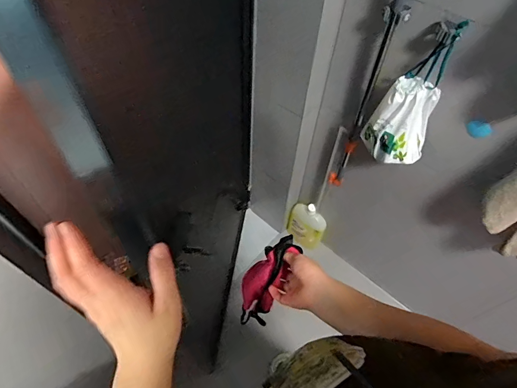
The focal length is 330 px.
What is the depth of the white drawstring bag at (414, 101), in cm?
77.4
